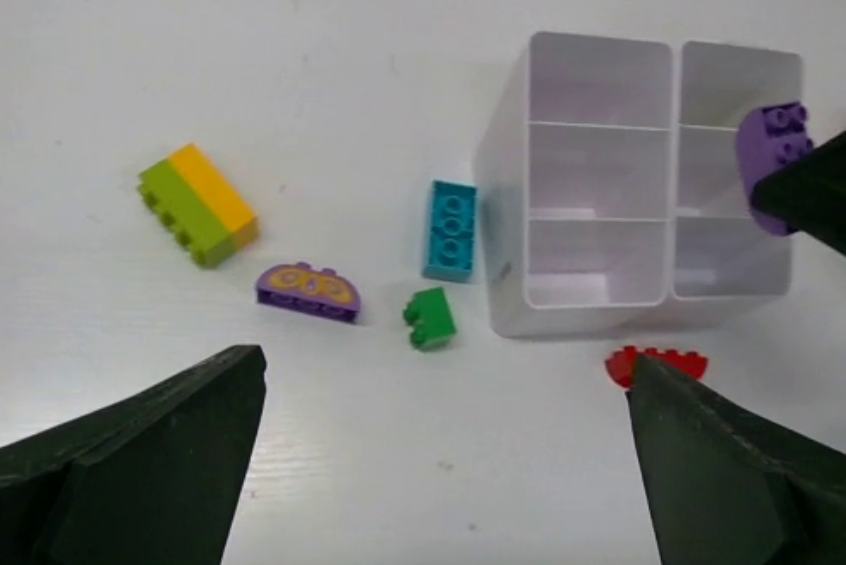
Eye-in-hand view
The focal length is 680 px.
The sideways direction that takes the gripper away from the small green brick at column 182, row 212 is right.
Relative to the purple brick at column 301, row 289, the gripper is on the right.
